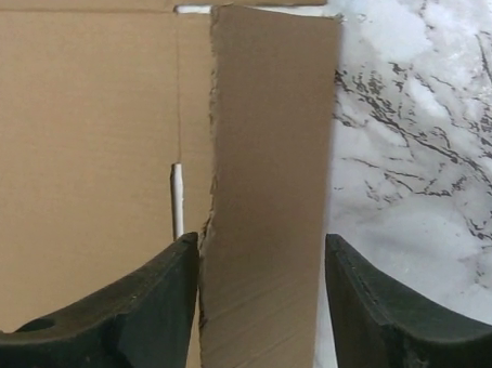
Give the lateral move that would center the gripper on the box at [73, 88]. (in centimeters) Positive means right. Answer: -8
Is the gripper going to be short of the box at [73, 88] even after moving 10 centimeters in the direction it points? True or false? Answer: False
